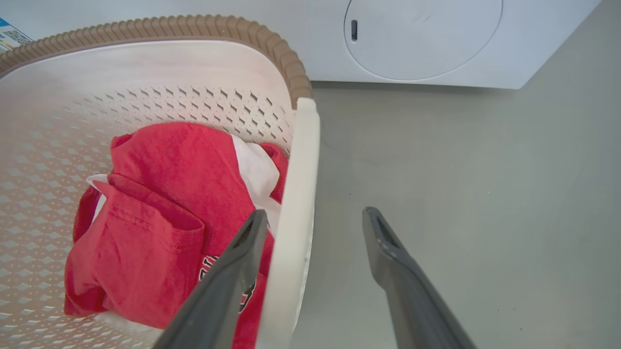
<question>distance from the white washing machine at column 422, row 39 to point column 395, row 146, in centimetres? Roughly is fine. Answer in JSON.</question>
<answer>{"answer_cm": 11}</answer>
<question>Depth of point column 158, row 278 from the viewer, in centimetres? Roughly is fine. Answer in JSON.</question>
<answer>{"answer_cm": 17}</answer>
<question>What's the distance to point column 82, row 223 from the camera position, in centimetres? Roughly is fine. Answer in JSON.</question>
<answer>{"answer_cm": 23}</answer>
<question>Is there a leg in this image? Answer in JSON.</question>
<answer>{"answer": false}</answer>
